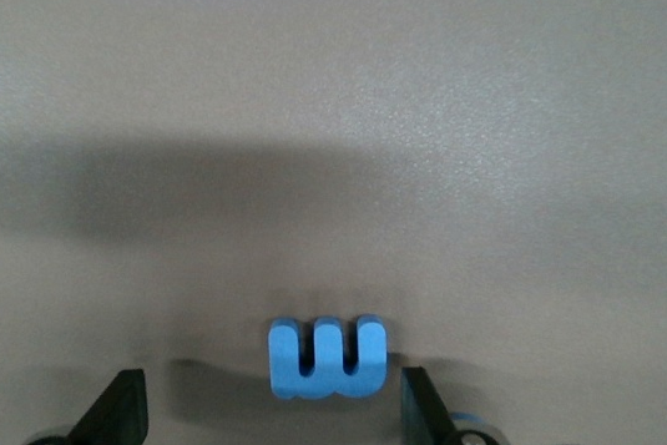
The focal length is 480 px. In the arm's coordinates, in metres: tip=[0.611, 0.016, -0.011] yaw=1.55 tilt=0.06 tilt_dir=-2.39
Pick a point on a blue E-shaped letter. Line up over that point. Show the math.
Blue E-shaped letter: pixel (329, 358)
Where the gripper would land: (273, 380)
Gap right in the picture ≈ 0.020 m
Gap up in the picture ≈ 0.013 m
Picture right, in the arm's axes = (cos(yaw), sin(yaw)) = (cos(1.55), sin(1.55)) = (0.021, 1.000)
Picture up, in the arm's axes = (-sin(yaw), cos(yaw)) = (-1.000, 0.021)
Move = gap right × picture right + gap up × picture up = 0.020 × (0.021, 1.000) + 0.013 × (-1.000, 0.021) = (-0.013, 0.020) m
Target = tip + move = (0.611, 0.016) + (-0.013, 0.020) = (0.598, 0.036) m
Distance to move = √((-0.013)² + 0.020²) = 0.024 m
Already lined up (within 0.02 m)? 0.024 ≥ 0.02, so no
